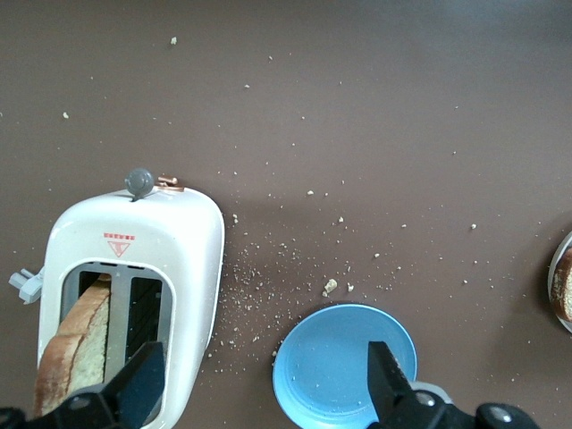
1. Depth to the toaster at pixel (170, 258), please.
The camera is 28.1 centimetres from the toaster at pixel (170, 258).
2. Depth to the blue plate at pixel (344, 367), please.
The camera is 48.4 centimetres from the blue plate at pixel (344, 367).
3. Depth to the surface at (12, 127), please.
The camera is 40.4 centimetres from the surface at (12, 127).
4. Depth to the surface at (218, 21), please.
The camera is 40.5 centimetres from the surface at (218, 21).
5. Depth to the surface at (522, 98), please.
The camera is 45.0 centimetres from the surface at (522, 98).
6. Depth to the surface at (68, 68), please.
The camera is 39.9 centimetres from the surface at (68, 68).
